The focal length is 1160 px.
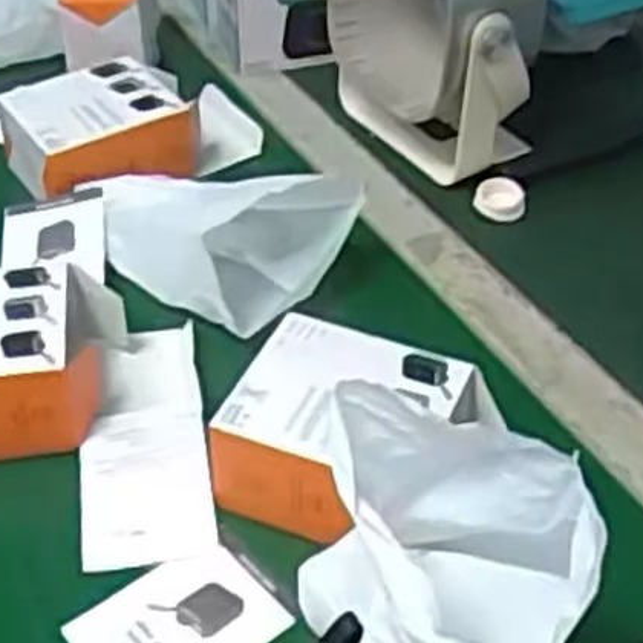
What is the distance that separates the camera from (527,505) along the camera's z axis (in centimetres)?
46.7

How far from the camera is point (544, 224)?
0.83m

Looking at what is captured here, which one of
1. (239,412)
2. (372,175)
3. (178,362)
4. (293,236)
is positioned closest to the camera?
(239,412)

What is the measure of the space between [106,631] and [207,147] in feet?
1.44

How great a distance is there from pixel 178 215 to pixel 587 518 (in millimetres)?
397

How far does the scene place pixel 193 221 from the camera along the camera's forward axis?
2.394ft

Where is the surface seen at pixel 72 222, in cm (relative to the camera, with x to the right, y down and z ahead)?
(-17.3, -6.9, 79.9)

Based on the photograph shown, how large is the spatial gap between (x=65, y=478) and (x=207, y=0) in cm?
53.3

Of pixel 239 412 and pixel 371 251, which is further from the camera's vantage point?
pixel 371 251

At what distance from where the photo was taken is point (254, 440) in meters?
0.60

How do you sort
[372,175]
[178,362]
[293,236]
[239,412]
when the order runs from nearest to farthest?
[239,412]
[178,362]
[293,236]
[372,175]

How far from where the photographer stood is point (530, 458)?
17.89 inches

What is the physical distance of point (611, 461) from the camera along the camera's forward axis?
2.205 ft

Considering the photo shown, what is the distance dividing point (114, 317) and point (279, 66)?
365 mm

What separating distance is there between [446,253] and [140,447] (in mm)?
264

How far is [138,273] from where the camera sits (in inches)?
30.53

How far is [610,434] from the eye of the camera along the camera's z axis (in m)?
0.68

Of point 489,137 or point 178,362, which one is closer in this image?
point 178,362

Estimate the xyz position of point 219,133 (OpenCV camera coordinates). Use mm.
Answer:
(-83, -153, 934)

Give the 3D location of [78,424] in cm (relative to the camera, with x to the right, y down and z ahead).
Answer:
(-13.7, 5.8, 65.5)

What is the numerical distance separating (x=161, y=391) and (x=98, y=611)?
15.0cm

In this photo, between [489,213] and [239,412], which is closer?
[239,412]

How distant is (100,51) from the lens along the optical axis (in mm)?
948
